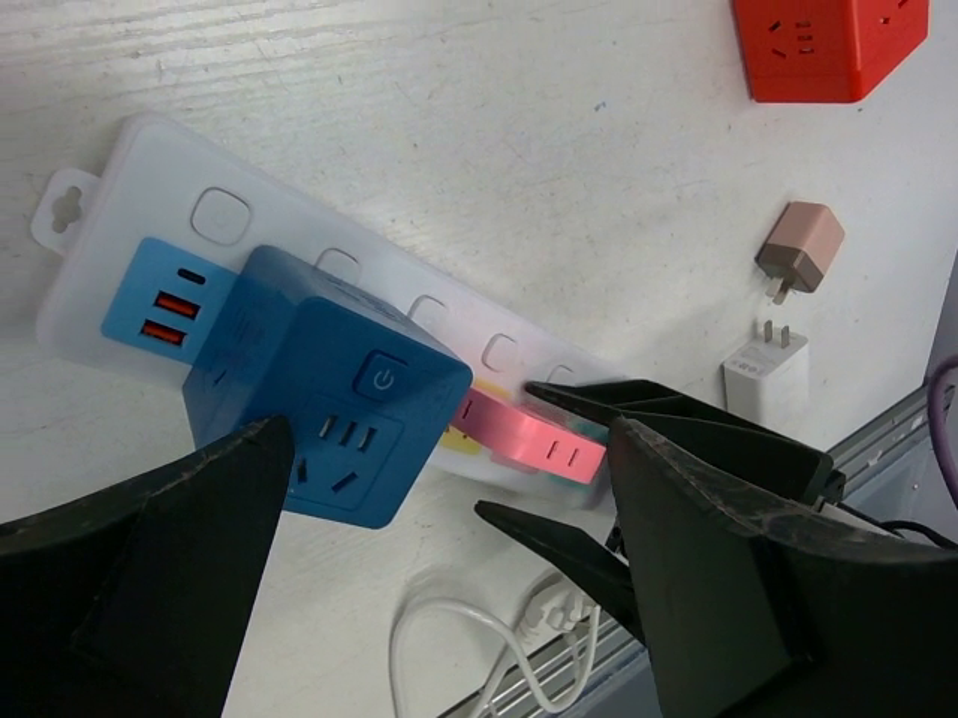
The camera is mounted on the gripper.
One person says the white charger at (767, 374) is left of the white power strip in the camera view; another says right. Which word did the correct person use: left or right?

Right.

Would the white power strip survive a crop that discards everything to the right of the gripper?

Yes.

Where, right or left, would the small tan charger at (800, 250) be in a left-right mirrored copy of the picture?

Left.

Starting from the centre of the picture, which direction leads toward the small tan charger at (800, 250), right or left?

Right.

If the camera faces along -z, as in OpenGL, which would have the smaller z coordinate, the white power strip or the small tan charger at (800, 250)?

The small tan charger.

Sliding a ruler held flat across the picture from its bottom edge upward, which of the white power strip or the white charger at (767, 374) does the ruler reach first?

The white charger.

